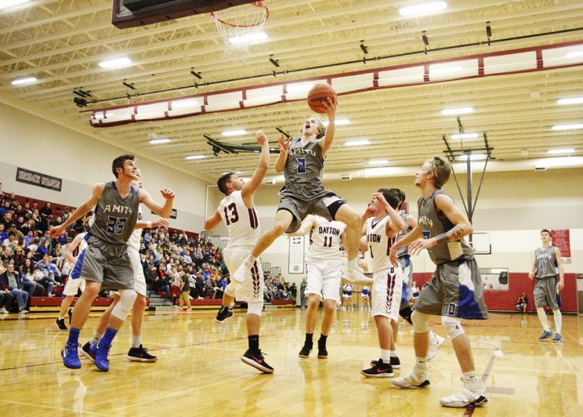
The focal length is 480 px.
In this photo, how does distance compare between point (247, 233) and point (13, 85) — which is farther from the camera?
point (13, 85)

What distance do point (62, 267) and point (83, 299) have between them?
1081 centimetres

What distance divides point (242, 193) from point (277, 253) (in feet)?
77.4

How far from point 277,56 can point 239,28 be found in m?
2.42

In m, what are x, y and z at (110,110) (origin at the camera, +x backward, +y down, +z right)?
(-16.58, -3.39, -6.31)

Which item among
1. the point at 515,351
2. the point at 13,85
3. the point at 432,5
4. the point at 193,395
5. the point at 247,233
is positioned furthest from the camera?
the point at 13,85

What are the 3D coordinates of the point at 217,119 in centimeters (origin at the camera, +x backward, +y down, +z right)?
(-1884, -353, -294)

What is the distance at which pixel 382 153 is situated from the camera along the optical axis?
73.9ft

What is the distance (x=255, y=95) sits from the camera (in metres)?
14.6

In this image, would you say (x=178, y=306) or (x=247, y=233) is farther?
(x=178, y=306)

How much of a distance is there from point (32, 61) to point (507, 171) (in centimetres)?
2047

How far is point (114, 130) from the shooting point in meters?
20.3

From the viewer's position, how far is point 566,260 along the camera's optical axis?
890 inches

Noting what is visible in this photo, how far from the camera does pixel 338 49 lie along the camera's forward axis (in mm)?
13602

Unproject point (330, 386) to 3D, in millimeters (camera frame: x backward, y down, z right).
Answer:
(-3764, 1407, 307)

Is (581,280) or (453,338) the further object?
(581,280)

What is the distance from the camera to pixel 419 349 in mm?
3793

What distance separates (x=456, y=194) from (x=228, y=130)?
39.4ft

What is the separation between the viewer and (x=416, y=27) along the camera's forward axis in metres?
12.2

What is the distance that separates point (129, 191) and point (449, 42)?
11486 millimetres

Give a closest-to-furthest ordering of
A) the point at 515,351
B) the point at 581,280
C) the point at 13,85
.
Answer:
1. the point at 515,351
2. the point at 13,85
3. the point at 581,280

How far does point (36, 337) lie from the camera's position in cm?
679

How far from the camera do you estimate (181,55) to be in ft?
45.2
